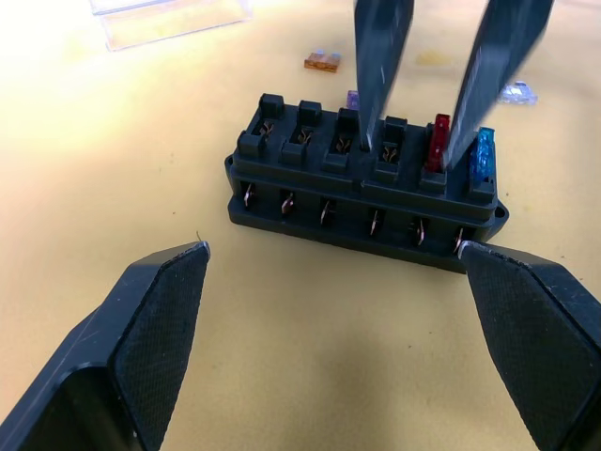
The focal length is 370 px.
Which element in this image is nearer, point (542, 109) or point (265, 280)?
point (265, 280)

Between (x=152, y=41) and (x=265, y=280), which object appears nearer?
(x=265, y=280)

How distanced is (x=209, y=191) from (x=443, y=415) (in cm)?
12.4

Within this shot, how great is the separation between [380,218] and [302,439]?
79 mm

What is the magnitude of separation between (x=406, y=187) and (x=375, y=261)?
3.3 cm

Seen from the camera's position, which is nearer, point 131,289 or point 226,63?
point 131,289

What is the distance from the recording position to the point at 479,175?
0.408 feet

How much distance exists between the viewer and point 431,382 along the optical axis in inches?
4.44

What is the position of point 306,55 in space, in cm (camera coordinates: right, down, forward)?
(0.4, -10.3, 23.2)

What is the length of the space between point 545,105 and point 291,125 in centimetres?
14.5

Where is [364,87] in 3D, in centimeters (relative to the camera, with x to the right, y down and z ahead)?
(2.3, -4.6, 12.8)

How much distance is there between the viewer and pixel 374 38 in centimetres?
11.9

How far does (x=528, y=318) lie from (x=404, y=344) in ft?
0.18

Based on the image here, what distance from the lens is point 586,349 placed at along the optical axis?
58 mm

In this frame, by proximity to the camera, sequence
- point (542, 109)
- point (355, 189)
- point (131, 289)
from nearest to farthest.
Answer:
point (131, 289) → point (355, 189) → point (542, 109)

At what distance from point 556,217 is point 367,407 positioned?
0.371ft

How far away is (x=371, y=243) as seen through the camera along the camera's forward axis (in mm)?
140

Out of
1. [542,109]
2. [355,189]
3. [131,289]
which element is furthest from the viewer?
[542,109]

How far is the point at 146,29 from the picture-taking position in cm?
25.7

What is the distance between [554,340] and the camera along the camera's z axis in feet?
0.21

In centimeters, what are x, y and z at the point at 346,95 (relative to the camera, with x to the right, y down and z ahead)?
(2.6, -7.0, 20.5)

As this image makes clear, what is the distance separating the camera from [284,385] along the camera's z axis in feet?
0.37

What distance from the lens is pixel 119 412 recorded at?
0.195ft
